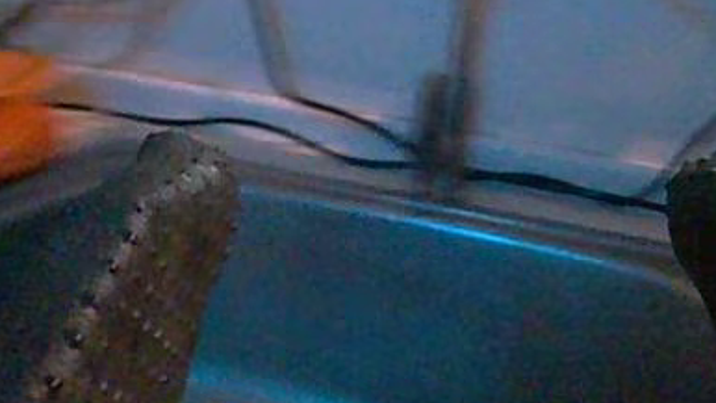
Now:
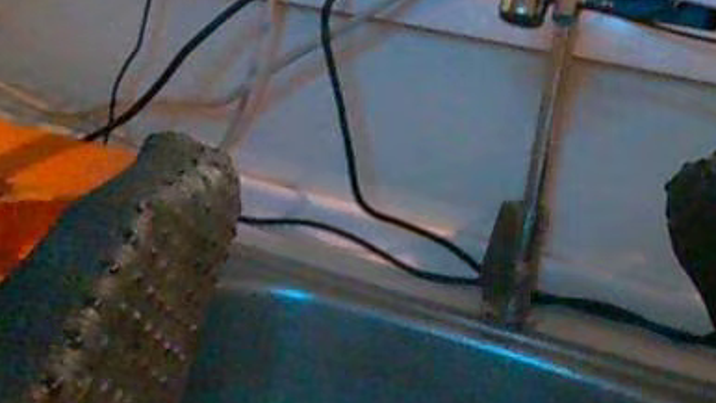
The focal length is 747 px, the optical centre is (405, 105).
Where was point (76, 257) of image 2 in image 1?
on the gripper
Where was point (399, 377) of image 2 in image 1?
[333, 261]
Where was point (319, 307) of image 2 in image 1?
[246, 199]
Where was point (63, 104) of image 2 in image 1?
out of view
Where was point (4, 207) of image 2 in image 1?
out of view
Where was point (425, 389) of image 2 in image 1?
[360, 269]
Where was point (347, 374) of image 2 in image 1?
[280, 263]
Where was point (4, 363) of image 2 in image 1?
on the gripper
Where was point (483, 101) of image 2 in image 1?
out of view
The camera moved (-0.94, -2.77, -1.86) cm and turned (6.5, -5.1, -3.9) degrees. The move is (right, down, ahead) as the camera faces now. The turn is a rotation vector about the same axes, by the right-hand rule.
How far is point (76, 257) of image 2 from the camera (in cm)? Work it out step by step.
Match in image 1: it moves with the camera, so can't triangulate
Depth by eye ≈ 6.6 cm
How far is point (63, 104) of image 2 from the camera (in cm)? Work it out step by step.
Match in image 1: out of view, so can't triangulate
Depth by eye ≈ 71.0 cm
